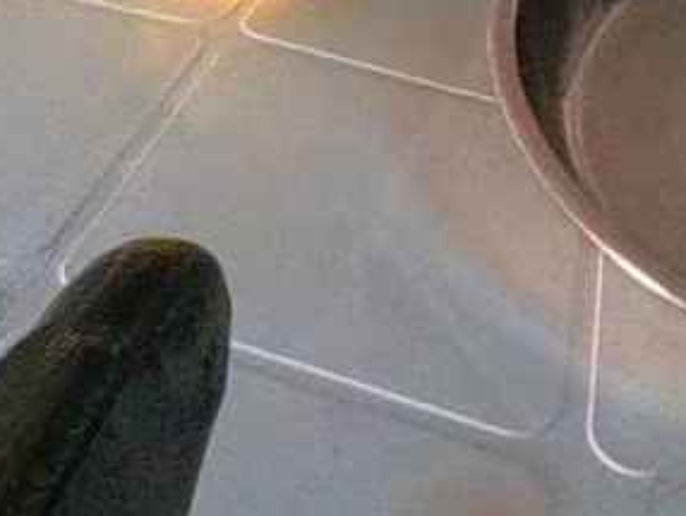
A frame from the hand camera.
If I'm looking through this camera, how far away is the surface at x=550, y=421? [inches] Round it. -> around 7in
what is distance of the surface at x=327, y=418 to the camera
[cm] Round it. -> around 17cm
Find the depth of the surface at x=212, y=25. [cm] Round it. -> around 29cm
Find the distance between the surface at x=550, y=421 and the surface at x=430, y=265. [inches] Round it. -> around 2in
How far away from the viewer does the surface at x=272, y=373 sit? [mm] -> around 179mm
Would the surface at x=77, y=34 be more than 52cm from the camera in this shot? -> no
